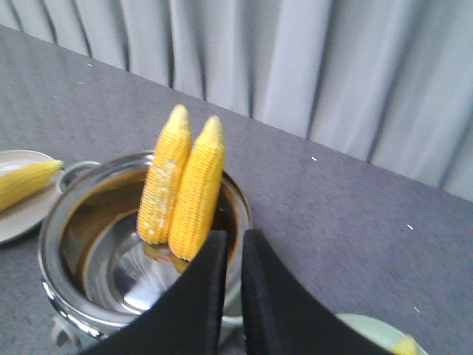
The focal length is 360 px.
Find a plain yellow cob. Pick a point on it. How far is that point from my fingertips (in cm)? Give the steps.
Where the fingertips would meet: pixel (235, 257), depth ≈ 12.0 cm
Plain yellow cob: pixel (197, 195), depth ≈ 43.9 cm
Forward = object depth − fingertip depth = 43.9 − 12.0 = 31.9 cm
Right of the fingertips ≈ -4.5 cm
Down from the fingertips ≈ 0.5 cm
Distance = √(forward² + right² + down²) = √(31.9² + (-4.5)² + 0.5²) = 32.2 cm
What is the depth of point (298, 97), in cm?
68.9
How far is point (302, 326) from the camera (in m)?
0.067
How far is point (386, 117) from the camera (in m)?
0.642
